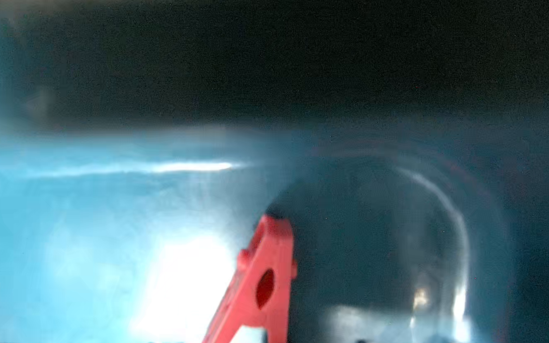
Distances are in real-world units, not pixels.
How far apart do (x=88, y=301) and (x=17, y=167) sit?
4.7cm

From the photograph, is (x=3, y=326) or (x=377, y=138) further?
(x=3, y=326)

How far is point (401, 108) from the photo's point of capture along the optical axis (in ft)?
0.241

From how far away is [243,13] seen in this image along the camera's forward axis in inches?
2.89

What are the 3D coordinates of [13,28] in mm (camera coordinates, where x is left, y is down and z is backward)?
(73, -37, -81)

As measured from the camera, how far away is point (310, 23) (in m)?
0.072

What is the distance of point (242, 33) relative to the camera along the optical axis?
75mm

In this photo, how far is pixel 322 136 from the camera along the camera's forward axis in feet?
0.253

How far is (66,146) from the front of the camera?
86 millimetres

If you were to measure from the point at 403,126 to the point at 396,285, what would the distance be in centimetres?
4.3

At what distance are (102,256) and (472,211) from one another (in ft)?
0.375

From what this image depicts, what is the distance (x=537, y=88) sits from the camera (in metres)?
0.069

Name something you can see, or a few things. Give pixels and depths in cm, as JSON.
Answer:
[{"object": "red clothespin", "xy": [259, 289], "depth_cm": 7.4}, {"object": "box floor", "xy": [53, 203], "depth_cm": 8.8}]

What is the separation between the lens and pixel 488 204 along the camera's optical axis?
75 millimetres

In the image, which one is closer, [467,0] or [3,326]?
[467,0]

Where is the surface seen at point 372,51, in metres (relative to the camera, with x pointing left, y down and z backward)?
(-0.024, -0.027, -0.072)

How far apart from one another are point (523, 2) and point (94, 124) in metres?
0.113
